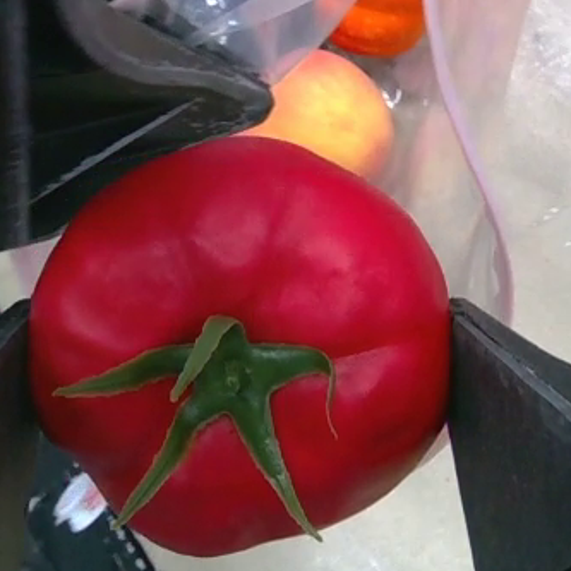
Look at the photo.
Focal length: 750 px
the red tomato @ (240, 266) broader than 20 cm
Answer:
no
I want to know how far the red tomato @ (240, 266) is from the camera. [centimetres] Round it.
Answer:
roughly 12 cm
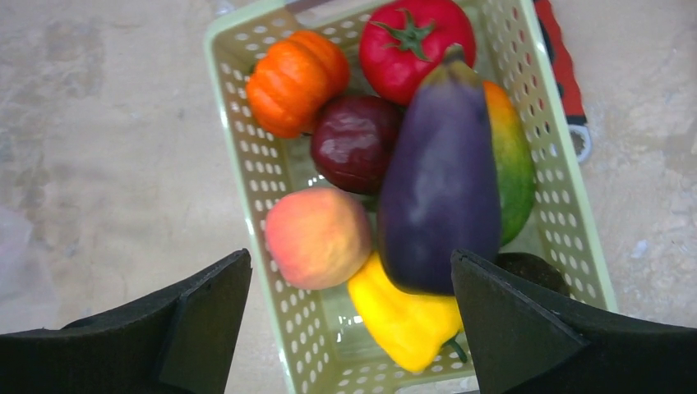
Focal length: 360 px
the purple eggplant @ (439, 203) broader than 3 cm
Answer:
yes
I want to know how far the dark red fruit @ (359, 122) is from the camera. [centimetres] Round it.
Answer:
roughly 24 cm
